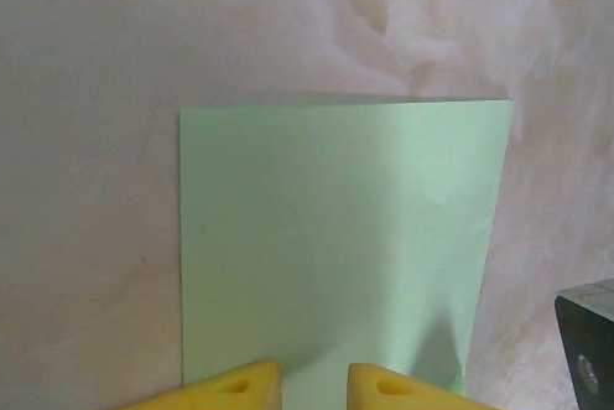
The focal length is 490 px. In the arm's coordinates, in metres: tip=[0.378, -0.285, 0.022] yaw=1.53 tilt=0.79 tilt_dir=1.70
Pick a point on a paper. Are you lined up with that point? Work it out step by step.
Paper: pixel (337, 222)
Where the gripper would land if lowered straight down: (292, 372)
Error right in the picture ≈ 0.011 m
Error up in the picture ≈ 0.029 m
Picture right, in the arm's axes = (cos(yaw), sin(yaw)) = (cos(1.53), sin(1.53)) = (0.041, 0.999)
Picture up, in the arm's axes = (-sin(yaw), cos(yaw)) = (-0.999, 0.041)
Move = error right * picture right + error up * picture up = 0.011 * (0.041, 0.999) + 0.029 * (-0.999, 0.041) = (-0.029, 0.012) m
Goal = tip + move = (0.378, -0.285) + (-0.029, 0.012) = (0.349, -0.273) m
Distance to move = sqrt((-0.029)^2 + 0.012^2) = 0.031 m
Lined up (within 0.02 m)? 0.031 >= 0.02, so no
